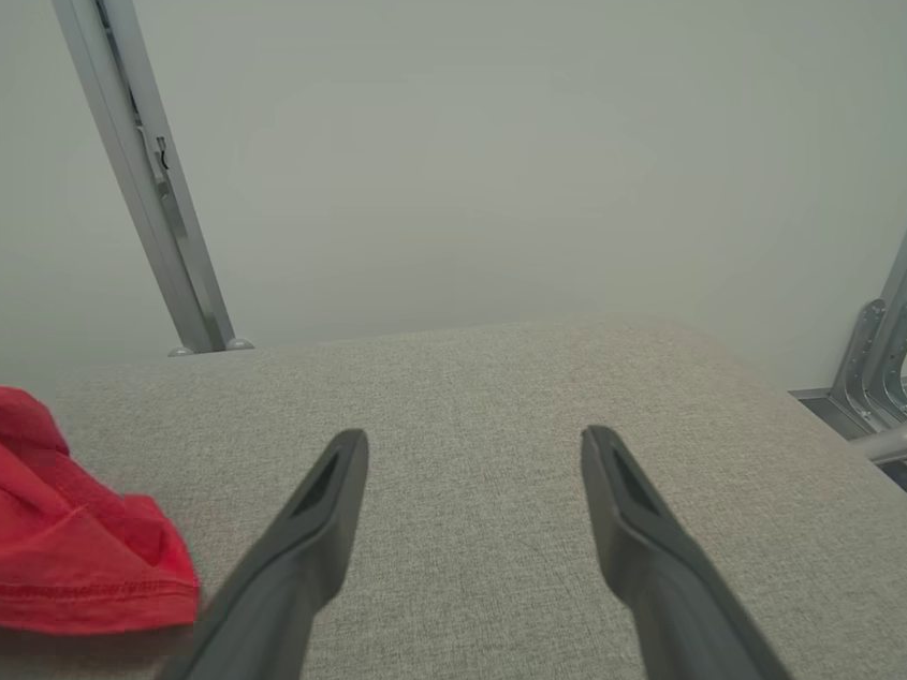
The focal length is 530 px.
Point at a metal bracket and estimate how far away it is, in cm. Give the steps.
Position in the image: (884, 383)
Endpoints: (890, 415), (899, 310)
Size in pixels = √((899 - 890)² + (415 - 310)²) = 105 px
Real size ≈ 17.2 cm
Depth = focal length × real size / size in pixels = 530 × 17.2 / 105 = 86.8 cm
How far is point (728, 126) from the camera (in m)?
0.64
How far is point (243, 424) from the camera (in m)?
0.34
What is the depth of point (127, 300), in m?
0.69
